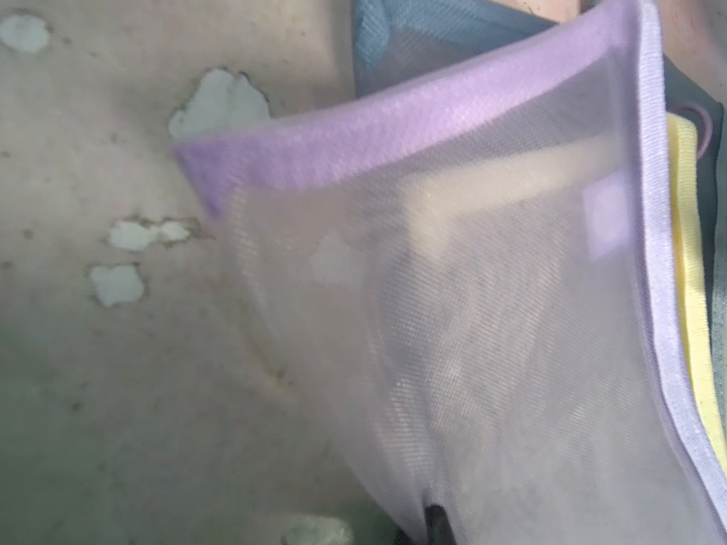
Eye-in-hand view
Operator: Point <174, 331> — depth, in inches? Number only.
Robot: 3.2
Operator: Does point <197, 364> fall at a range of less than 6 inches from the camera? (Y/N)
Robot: Y
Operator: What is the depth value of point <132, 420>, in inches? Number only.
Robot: 3.0
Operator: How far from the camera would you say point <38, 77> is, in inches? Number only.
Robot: 3.0
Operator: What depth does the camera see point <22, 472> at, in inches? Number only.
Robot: 2.8
